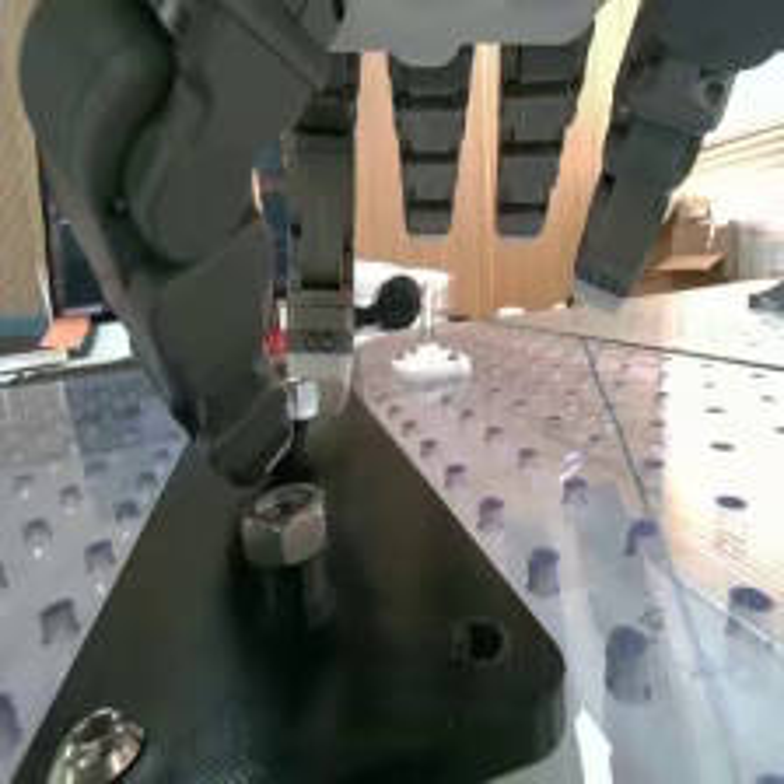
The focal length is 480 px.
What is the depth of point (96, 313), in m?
1.02
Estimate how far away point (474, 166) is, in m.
2.80
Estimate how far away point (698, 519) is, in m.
0.11
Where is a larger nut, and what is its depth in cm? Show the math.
Location: (288, 526)
Edge pixels: (243, 526), (323, 526)
Apparent size = 323 - 243 = 80 px
Actual size ≈ 1.3 cm
Distance = focal length * actual size / apparent size = 480 * 1.3 / 80 = 7.8 cm
